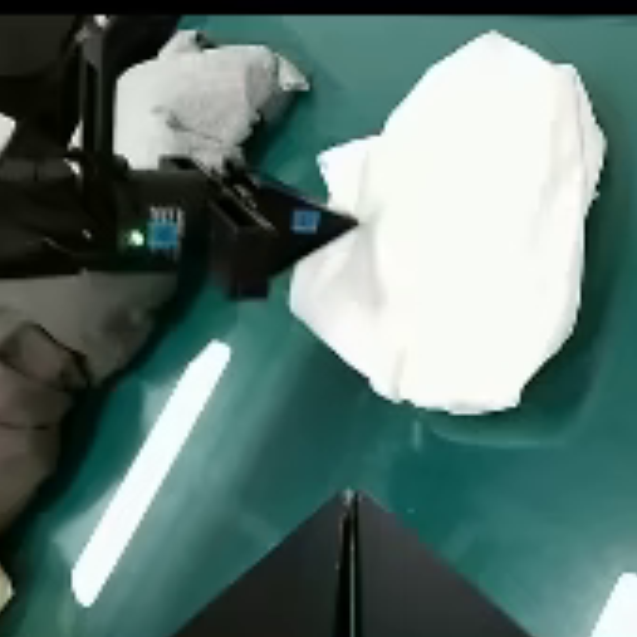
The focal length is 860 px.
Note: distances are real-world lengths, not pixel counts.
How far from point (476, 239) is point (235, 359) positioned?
224mm

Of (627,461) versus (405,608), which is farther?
(627,461)

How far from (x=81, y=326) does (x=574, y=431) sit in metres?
0.394

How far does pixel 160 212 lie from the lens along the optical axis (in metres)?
0.463

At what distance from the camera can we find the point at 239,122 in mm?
730

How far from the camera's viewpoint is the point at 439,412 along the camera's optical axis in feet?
1.683

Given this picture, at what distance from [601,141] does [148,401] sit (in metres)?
0.377

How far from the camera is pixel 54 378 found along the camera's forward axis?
0.676 metres

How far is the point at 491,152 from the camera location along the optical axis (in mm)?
497

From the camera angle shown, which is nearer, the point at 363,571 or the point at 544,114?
the point at 363,571

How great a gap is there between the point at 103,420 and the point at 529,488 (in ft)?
1.217

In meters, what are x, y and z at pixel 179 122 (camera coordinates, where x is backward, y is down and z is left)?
(-0.739, -0.165, 0.118)

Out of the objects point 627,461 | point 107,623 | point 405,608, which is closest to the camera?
point 405,608

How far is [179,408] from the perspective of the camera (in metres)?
0.647

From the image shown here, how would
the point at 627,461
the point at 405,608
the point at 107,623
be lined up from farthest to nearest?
the point at 107,623 → the point at 627,461 → the point at 405,608

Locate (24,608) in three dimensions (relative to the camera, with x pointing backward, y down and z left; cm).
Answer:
(-65.6, 22.6, 22.9)

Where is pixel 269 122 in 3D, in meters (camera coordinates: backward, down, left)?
(-0.751, -0.167, 0.042)

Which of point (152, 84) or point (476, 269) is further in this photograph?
point (152, 84)

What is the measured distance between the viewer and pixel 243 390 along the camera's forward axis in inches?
24.29

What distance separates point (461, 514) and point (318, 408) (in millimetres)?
131

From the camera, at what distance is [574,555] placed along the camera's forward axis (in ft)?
1.414

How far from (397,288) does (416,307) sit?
19 mm

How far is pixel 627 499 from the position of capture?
0.428m
